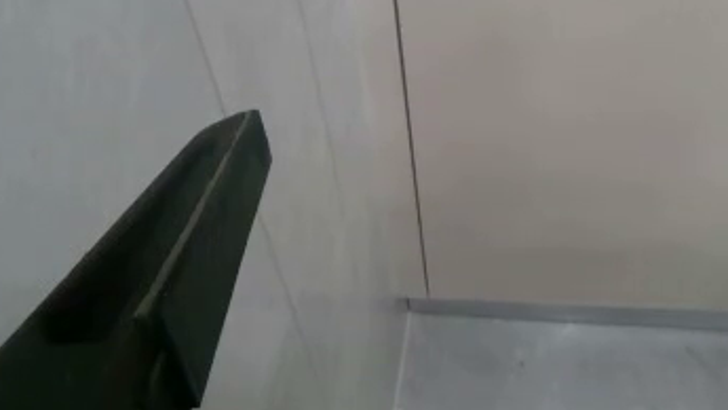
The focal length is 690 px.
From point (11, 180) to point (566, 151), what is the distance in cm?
44.8

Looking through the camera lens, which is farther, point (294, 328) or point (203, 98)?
point (294, 328)

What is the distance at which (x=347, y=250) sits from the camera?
0.51 m

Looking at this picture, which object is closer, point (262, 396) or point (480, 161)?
point (262, 396)

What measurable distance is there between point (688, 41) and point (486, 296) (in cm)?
36.4

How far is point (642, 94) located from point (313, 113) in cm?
25.5

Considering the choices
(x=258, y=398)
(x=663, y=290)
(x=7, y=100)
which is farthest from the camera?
(x=663, y=290)

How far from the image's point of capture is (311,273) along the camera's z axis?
1.406ft

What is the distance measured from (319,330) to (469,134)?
7.82 inches

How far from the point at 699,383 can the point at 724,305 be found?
12.5 centimetres

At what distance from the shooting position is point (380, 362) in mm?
688

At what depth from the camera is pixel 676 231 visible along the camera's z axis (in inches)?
23.79

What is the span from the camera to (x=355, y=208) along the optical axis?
1.711 feet

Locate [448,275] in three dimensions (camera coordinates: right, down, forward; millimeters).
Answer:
(89, 72, 712)

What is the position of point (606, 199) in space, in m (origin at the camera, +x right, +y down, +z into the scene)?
(0.214, -0.004, 0.587)

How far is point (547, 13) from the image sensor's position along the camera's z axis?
452 millimetres

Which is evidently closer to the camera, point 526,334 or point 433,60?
point 433,60

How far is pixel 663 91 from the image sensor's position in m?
0.49

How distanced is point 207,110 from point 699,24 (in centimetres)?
34.3

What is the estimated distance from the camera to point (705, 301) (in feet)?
2.23

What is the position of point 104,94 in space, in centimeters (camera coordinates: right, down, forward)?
(-7.3, -3.2, 20.8)

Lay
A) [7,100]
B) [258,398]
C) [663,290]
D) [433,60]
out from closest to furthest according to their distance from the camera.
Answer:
[7,100] < [258,398] < [433,60] < [663,290]

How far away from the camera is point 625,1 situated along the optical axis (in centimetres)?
43.2
